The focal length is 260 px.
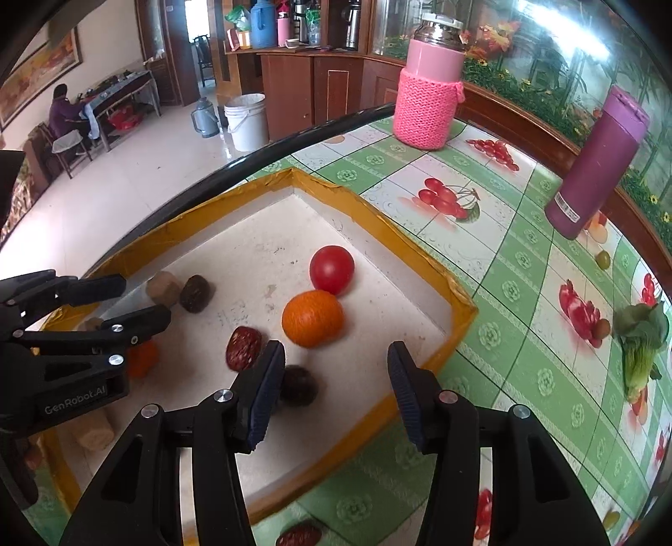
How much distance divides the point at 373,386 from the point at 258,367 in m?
0.077

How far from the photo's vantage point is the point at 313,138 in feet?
0.934

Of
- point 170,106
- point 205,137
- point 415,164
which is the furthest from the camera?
point 170,106

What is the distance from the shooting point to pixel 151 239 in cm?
16.0

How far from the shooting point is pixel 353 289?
6.97 inches

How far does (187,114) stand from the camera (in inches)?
86.53

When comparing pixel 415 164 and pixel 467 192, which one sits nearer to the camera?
pixel 467 192

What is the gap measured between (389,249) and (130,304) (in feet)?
0.678

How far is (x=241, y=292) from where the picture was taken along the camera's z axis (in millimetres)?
175

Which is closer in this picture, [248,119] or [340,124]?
[340,124]

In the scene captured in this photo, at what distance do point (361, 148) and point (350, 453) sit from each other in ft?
1.002

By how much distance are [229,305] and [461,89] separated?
0.326 metres

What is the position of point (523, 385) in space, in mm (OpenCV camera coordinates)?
(141, 78, 141)

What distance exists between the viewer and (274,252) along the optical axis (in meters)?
0.194

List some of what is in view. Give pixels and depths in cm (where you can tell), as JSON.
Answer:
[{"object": "green fruit-print tablecloth", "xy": [504, 294], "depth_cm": 18.1}, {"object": "red date", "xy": [244, 349], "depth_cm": 13.8}, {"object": "pink knit-sleeved jar", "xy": [429, 84], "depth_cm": 21.2}, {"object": "tomato", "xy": [332, 269], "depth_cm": 15.6}, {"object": "purple flask", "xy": [597, 168]}, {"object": "dark date", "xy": [298, 387], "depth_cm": 13.2}]

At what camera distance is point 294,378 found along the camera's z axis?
0.134 m

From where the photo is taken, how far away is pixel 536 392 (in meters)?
0.137

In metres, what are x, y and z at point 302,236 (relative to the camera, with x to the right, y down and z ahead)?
(-0.025, -0.035, 0.202)
